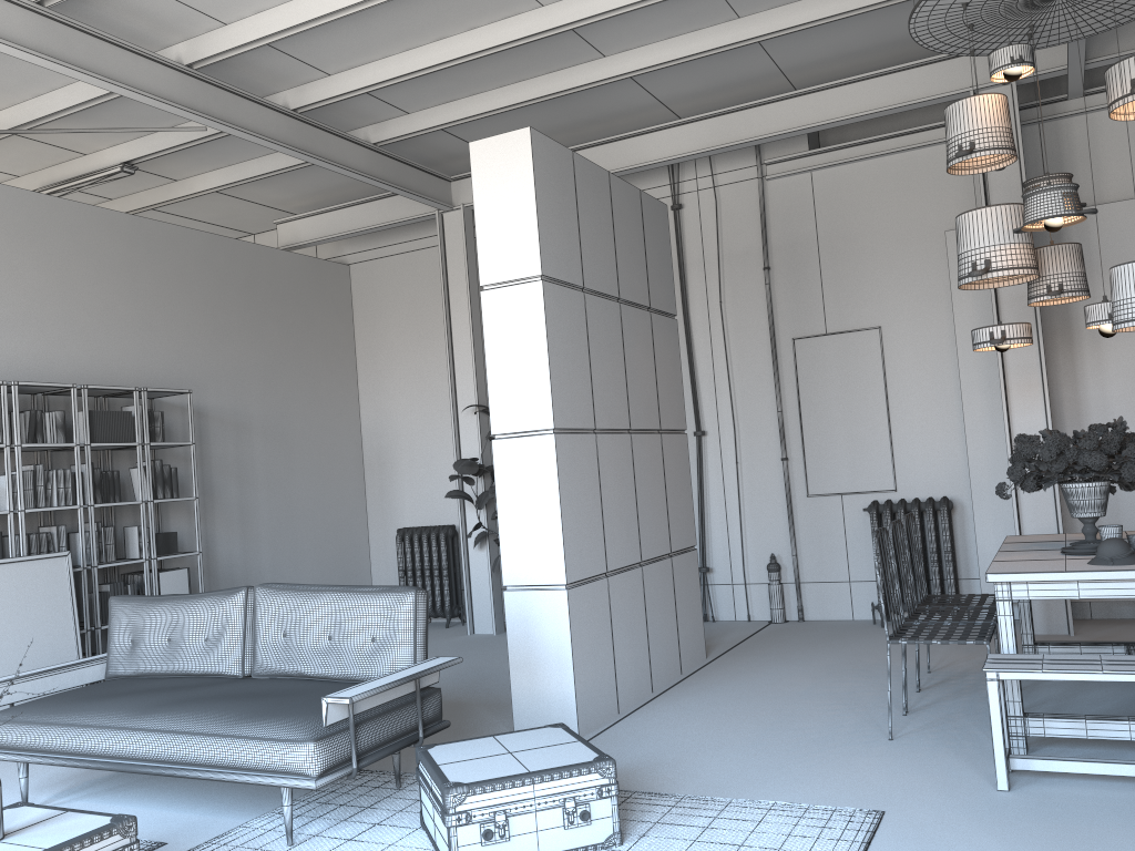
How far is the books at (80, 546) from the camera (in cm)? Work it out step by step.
Edges: (77, 531), (80, 567)
True size ≈ 25.4 cm
Size in pixels = √((80 - 77)² + (567 - 531)²) = 36 px
Focal length ≈ 980 px
Depth = focal length × true size / size in pixels = 980 × 25.4 / 36 = 691.4 cm
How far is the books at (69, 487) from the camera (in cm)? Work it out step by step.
Edges: (68, 468), (69, 506)
True size ≈ 25.8 cm
Size in pixels = √((69 - 68)² + (506 - 468)²) = 38 px
Depth = focal length × true size / size in pixels = 980 × 25.8 / 38 = 665.4 cm
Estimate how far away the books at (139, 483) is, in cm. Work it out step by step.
Edges: (136, 467), (142, 500)
True size ≈ 25.4 cm
Size in pixels = √((142 - 136)² + (500 - 467)²) = 34 px
Depth = focal length × true size / size in pixels = 980 × 25.4 / 34 = 732.1 cm
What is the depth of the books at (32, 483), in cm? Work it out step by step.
Edges: (34, 464), (34, 507)
True size ≈ 29.3 cm
Size in pixels = 507 - 464 = 43 px
Depth = focal length × true size / size in pixels = 980 × 29.3 / 43 = 667.8 cm
